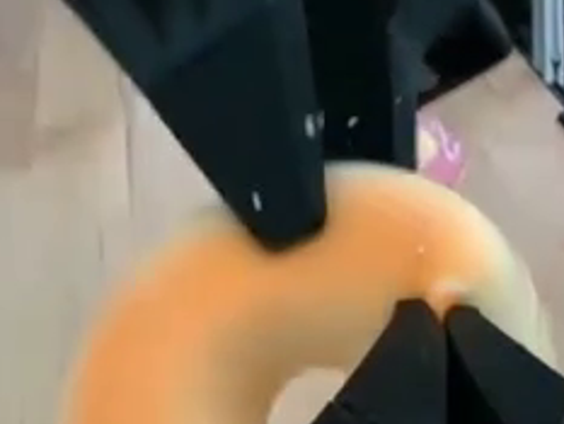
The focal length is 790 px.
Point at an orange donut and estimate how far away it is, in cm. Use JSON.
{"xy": [231, 316], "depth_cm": 12.8}
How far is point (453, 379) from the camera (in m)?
0.09
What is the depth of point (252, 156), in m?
0.12
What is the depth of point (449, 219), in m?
0.13
